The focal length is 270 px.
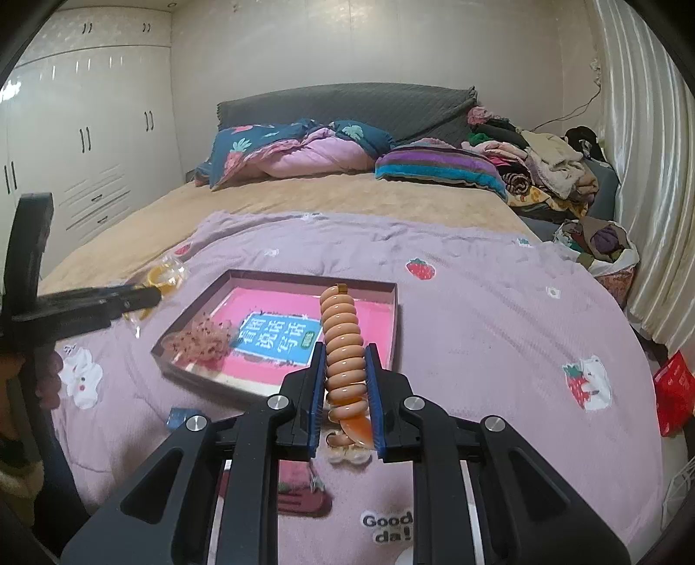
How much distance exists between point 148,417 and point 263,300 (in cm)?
27.0

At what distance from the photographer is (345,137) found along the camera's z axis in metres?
1.223

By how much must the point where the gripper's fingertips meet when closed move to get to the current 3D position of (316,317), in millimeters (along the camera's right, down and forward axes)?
(-44, 12, 267)

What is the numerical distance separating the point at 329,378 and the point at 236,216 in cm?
77.0

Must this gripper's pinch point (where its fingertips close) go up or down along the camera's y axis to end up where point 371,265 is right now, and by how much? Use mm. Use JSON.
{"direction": "up", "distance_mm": 75}

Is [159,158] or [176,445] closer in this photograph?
[176,445]

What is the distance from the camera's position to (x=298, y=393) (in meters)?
0.082

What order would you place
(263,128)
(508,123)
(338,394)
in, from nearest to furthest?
(338,394), (263,128), (508,123)

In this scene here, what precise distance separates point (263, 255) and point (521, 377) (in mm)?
524

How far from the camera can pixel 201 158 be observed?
90.56 inches

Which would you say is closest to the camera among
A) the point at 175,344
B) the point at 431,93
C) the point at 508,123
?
the point at 175,344

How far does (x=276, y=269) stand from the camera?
19.99 inches

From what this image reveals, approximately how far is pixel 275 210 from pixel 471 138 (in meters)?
1.560

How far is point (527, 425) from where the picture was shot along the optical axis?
219mm

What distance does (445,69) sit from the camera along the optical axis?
1.496m

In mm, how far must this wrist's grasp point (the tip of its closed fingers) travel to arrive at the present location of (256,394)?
164

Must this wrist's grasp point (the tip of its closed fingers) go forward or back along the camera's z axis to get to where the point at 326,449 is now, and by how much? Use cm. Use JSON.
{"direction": "forward", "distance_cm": 10.2}

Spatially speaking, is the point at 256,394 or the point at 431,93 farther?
the point at 431,93

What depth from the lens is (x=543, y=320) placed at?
34.6cm

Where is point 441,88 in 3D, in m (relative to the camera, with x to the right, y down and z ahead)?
(0.763, -1.557, 1.579)

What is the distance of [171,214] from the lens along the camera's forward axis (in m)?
0.980

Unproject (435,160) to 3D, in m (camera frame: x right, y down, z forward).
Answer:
(0.407, -0.569, 1.068)

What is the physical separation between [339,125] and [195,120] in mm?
1909

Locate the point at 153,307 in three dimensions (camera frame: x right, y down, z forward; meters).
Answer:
(-0.169, 0.019, 0.190)

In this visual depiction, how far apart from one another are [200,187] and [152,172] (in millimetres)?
1324

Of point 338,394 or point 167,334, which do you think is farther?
point 167,334

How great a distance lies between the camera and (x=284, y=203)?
906mm
